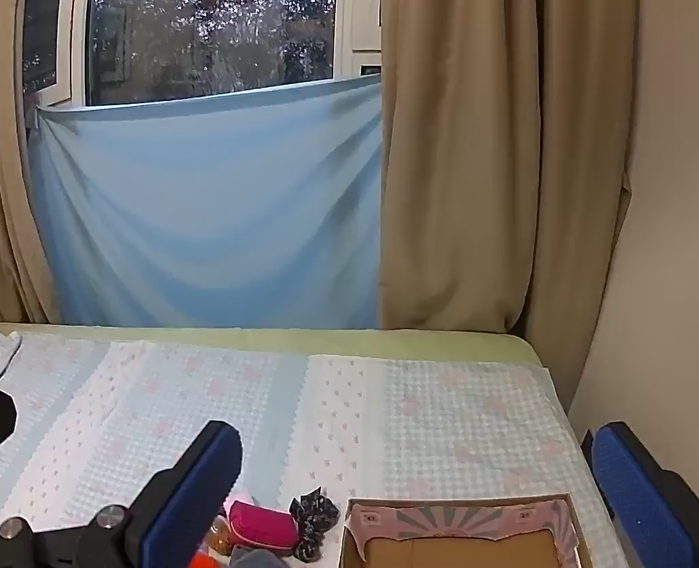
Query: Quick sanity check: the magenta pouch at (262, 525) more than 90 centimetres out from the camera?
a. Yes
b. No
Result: b.
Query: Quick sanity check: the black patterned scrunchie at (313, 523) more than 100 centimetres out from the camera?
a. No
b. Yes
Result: a.
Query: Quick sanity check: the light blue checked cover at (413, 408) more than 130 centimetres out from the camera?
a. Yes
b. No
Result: b.
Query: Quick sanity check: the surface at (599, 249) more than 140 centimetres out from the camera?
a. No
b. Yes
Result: a.
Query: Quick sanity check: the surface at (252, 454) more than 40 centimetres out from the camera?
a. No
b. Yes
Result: b.
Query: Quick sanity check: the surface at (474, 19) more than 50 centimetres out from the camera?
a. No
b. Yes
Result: b.
